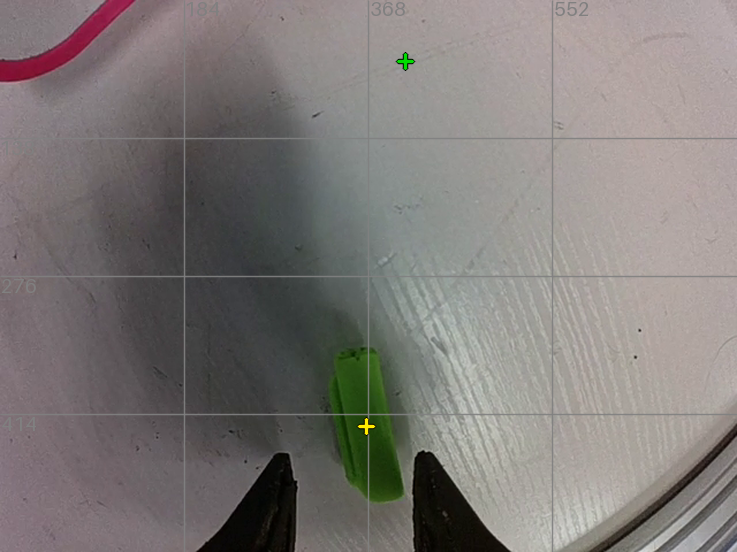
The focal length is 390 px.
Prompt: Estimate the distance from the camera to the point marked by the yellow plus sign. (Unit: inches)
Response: 3.7

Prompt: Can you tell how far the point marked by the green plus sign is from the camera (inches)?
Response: 3.9

